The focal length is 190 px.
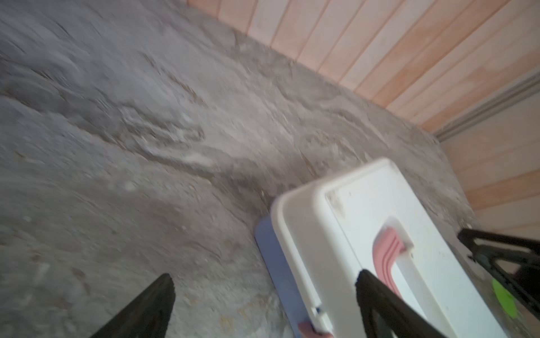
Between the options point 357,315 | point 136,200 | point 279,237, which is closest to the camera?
point 357,315

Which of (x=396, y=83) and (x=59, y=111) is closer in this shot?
(x=59, y=111)

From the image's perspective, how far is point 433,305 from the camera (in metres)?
0.154

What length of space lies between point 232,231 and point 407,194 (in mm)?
199

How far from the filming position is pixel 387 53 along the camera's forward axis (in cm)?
49.7

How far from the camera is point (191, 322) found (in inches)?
7.16

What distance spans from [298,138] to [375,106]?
0.372 meters

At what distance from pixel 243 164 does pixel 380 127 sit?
0.442 metres

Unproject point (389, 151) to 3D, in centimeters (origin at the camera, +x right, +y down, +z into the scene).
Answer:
(32.4, -5.5, 49.4)

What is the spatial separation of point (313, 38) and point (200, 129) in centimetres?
38.5

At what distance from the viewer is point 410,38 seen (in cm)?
46.9

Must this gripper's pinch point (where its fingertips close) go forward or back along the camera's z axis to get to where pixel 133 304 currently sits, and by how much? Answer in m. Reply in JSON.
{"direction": "back", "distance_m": 0.021}

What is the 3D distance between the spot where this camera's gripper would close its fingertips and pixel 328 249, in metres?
0.061

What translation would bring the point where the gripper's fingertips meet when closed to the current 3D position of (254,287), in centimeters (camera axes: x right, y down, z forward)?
(-1.1, 7.1, 12.5)

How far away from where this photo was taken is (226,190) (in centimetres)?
25.4

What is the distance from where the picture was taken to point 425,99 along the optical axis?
60.5 centimetres

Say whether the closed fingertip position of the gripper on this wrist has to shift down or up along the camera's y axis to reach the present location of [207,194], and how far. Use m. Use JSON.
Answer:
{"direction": "up", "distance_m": 0.026}

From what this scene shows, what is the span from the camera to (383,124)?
546 millimetres

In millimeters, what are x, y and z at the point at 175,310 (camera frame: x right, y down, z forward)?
(-86, 121, 180)

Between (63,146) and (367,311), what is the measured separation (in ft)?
0.958

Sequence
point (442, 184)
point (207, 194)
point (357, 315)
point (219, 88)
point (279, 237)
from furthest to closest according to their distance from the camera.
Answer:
point (442, 184) → point (219, 88) → point (207, 194) → point (279, 237) → point (357, 315)

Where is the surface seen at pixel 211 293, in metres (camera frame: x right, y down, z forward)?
(-0.056, 0.117, 0.199)

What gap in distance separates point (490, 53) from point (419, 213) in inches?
24.33

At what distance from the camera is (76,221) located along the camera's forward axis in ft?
0.581

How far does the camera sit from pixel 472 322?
0.539 feet

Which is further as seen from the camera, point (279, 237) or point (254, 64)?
point (254, 64)

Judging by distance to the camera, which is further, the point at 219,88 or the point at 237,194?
the point at 219,88
